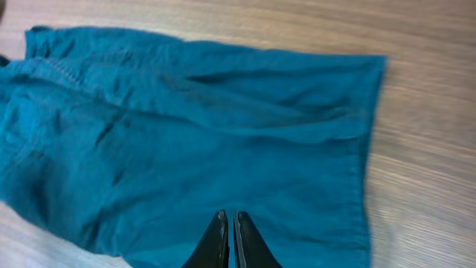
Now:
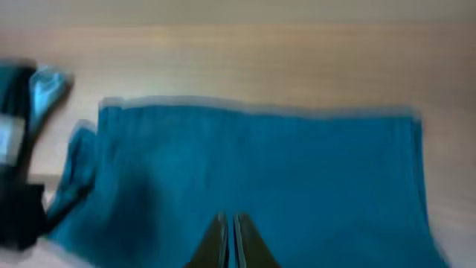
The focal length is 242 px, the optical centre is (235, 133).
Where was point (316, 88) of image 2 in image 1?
[263, 24]
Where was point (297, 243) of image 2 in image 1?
[218, 195]
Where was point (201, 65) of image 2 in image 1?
out of view
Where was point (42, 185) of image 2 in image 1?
out of view
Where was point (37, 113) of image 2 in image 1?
out of view
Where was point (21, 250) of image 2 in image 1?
out of view
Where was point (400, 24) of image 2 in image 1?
out of view
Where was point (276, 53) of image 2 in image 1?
out of view
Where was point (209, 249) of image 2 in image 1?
on the gripper
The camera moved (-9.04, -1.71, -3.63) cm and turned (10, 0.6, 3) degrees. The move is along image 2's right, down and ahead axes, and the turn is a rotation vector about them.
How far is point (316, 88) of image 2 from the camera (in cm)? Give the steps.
Match in image 1: (263, 24)
Lens distortion: small
Without the rotation = (263, 24) rotated by (-10, -0.6, -3) degrees = (255, 70)
Shift in x = 255 − 316 = -61 px
Pixels from centre = 255 − 235 = 20 px
Depth = (focal length × move right − pixels from centre × move ahead) ÷ shift = (242 × (-9.04) − 20 × (-3.63)) ÷ (-61) = (-2187.68 − (-72.6)) ÷ (-61) = -2115.08 ÷ (-61) = 34.7 cm
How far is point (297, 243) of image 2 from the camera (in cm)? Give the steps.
Match in image 1: (218, 195)
Lens distortion: small
Without the rotation = (218, 195) rotated by (-10, -0.6, -3) degrees = (219, 244)
Shift in x = 219 − 297 = -78 px
Pixels from centre = 219 − 235 = -16 px
Depth = (focal length × move right − pixels from centre × move ahead) ÷ shift = (242 × (-9.04) − (-16) × (-3.63)) ÷ (-78) = (-2187.68 − 58.08) ÷ (-78) = -2245.76 ÷ (-78) = 28.8 cm
